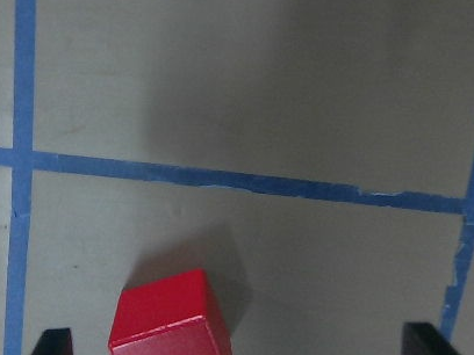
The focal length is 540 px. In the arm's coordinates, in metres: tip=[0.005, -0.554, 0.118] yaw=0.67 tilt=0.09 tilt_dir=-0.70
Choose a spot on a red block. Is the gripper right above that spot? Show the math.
Red block: pixel (169, 342)
Going straight down, the gripper lands at: (212, 207)
Offset right in the picture ≈ -0.024 m
Offset up in the picture ≈ -0.049 m
Picture right, in the arm's axes = (cos(yaw), sin(yaw)) = (cos(0.67), sin(0.67)) = (0.784, 0.621)
Picture up, in the arm's axes = (-sin(yaw), cos(yaw)) = (-0.621, 0.784)
Move = offset right · picture right + offset up · picture up = -0.024 · (0.784, 0.621) + (-0.049) · (-0.621, 0.784) = (0.012, -0.053) m
Goal = tip + move = (0.005, -0.554) + (0.012, -0.053) = (0.017, -0.607) m
Length of the move = √(0.012² + (-0.053)²) = 0.054 m
Lined up (within 0.02 m)? 0.054 ≥ 0.02, so no
